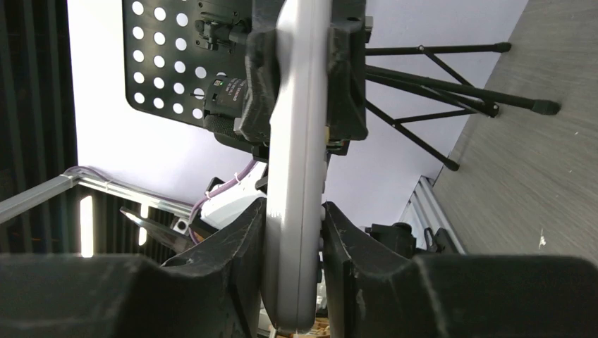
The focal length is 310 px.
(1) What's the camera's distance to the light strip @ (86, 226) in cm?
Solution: 299.3 centimetres
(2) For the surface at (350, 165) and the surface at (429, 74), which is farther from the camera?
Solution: The surface at (350, 165)
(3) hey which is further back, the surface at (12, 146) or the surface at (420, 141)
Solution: The surface at (12, 146)
